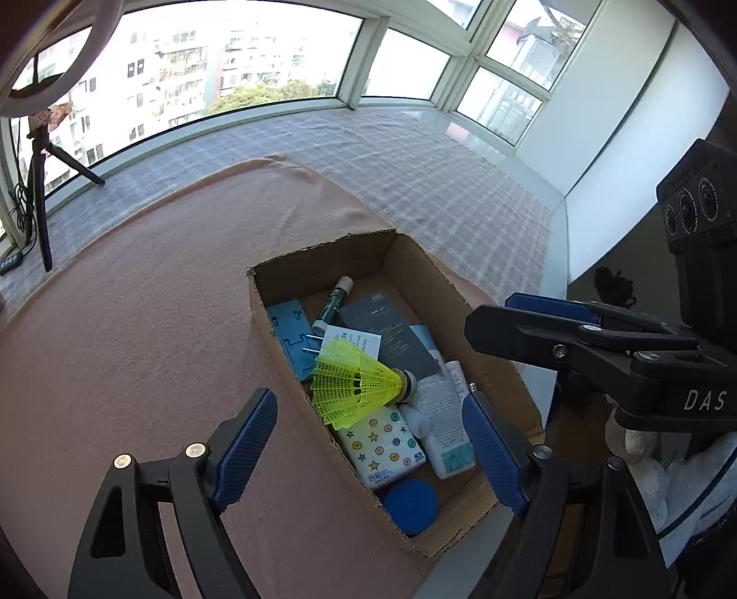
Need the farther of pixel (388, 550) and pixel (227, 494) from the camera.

pixel (388, 550)

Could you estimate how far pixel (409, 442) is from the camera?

20.3 cm

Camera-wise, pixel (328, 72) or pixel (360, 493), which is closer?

pixel (360, 493)

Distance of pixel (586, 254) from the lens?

55.2 cm

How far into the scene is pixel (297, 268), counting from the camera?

24.7 cm

